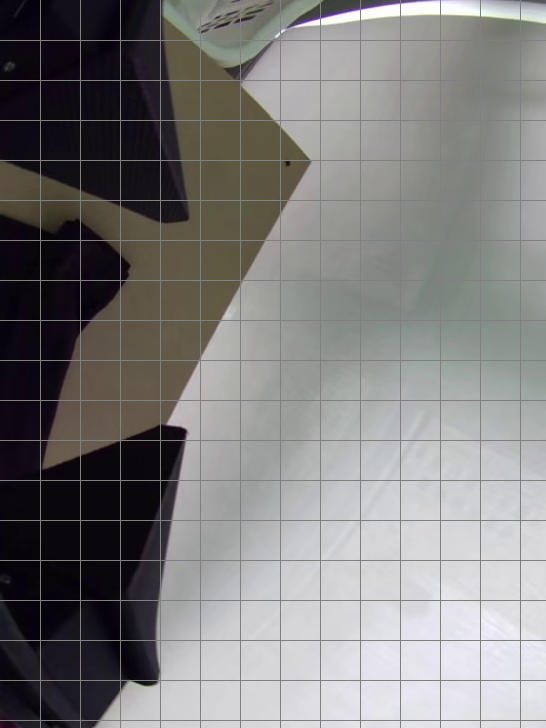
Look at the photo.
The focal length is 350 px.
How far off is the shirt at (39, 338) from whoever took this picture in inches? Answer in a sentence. The z-distance from the camera to the shirt at (39, 338) is 8.3 in.
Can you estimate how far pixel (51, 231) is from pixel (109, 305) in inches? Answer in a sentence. distance from pixel (109, 305) to pixel (51, 231) is roughly 3.1 in
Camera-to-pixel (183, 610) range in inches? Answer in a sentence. Pixel (183, 610) sits 14.1 in from the camera.
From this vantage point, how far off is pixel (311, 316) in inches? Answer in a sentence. The depth at pixel (311, 316) is 13.5 in.
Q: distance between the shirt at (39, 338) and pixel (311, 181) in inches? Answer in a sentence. From the shirt at (39, 338) to pixel (311, 181) it is 13.4 in.
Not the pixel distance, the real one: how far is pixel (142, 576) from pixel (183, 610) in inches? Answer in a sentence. distance from pixel (142, 576) to pixel (183, 610) is roughly 16.8 in
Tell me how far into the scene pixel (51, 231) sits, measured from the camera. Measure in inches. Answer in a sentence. The distance between the lens and pixel (51, 231) is 7.9 in.
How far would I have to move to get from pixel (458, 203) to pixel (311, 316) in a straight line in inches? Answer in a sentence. Measured point to point, pixel (458, 203) and pixel (311, 316) are 7.2 in apart.
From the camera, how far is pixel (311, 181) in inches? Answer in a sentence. Looking through the camera, pixel (311, 181) is about 14.8 in away.
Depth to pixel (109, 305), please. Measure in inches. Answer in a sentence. Looking through the camera, pixel (109, 305) is about 10.2 in away.
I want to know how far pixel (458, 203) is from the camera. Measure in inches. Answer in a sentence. Pixel (458, 203) lies at roughly 10.4 in from the camera.
